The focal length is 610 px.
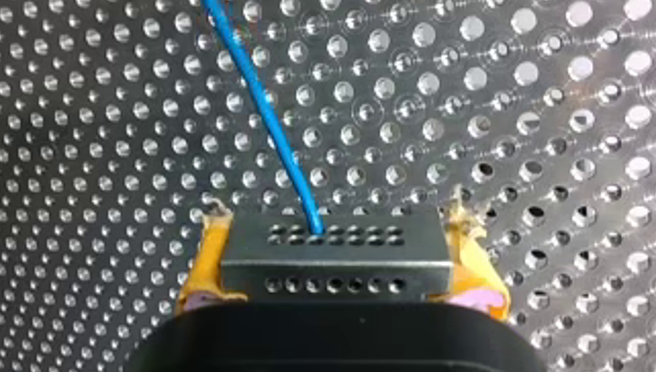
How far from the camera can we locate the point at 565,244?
0.26 metres

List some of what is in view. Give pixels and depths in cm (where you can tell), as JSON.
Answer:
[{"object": "grey rectangular connector", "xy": [332, 254], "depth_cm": 11.7}, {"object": "perforated table", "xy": [565, 105], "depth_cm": 24.5}, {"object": "thin blue cable", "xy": [260, 90]}]

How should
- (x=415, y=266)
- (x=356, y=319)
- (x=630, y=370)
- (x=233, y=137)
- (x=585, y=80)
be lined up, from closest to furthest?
(x=356, y=319) < (x=415, y=266) < (x=585, y=80) < (x=630, y=370) < (x=233, y=137)

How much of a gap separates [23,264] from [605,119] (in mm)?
372

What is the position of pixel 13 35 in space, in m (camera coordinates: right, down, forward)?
(-0.180, -0.086, 0.356)

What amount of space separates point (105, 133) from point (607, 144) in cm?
26.3

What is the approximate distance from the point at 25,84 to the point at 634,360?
1.166ft

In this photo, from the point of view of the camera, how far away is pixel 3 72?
368 millimetres

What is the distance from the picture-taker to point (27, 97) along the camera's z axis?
366mm

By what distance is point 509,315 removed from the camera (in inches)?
11.15

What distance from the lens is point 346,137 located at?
11.44 inches

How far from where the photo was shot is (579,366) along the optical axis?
27.8 centimetres

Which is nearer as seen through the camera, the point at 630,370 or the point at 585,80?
the point at 585,80

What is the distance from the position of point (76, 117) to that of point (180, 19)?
96 mm

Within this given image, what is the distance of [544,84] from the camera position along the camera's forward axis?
0.25 metres

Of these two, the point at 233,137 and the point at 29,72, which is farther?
the point at 29,72

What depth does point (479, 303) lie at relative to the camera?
0.12m

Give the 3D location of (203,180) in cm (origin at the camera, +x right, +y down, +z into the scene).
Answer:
(-6.8, -0.3, 33.2)
